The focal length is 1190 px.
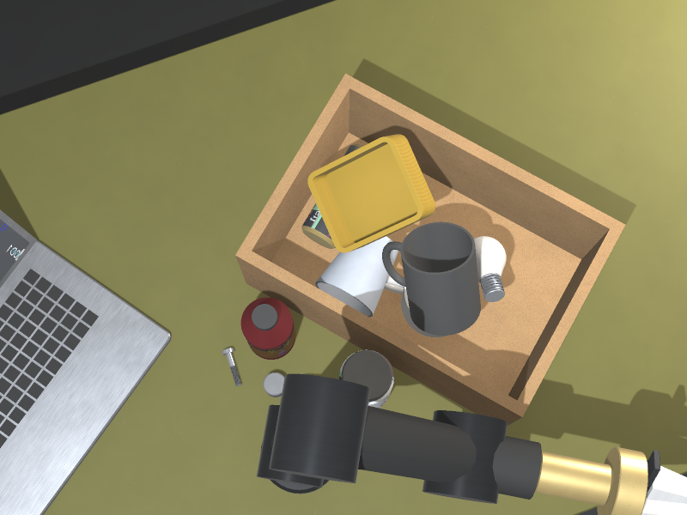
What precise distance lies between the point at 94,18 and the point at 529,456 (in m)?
1.522

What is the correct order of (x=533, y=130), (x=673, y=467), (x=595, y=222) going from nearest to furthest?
(x=595, y=222) < (x=673, y=467) < (x=533, y=130)

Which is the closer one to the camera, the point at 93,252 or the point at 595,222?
the point at 595,222

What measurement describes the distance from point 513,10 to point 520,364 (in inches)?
19.32

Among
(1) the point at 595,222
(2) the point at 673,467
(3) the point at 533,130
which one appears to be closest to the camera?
(1) the point at 595,222

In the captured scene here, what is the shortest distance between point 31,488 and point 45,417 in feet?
0.294

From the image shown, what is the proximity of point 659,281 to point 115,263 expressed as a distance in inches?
28.10

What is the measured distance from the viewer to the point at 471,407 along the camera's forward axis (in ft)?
4.884

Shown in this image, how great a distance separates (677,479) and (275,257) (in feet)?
2.014

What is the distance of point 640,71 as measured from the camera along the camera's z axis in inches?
63.86

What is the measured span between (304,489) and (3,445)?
0.385 m

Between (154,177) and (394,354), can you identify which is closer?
(394,354)

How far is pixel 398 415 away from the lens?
107.3 cm

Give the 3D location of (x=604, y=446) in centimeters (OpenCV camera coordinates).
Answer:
(33.3, 24.1, 151.2)

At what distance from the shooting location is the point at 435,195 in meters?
1.580

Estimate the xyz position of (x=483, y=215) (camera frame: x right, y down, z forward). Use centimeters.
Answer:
(18.6, -5.5, 157.4)

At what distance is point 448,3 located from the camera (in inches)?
64.69

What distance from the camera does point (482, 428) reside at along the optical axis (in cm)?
115.2

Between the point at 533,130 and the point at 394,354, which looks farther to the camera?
the point at 533,130

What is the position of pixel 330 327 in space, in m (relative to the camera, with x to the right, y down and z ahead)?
(-0.017, 0.089, 1.514)

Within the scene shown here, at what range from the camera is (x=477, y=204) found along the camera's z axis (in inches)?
62.11

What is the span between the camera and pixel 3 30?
2344 millimetres

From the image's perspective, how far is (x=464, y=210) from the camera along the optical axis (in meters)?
1.576
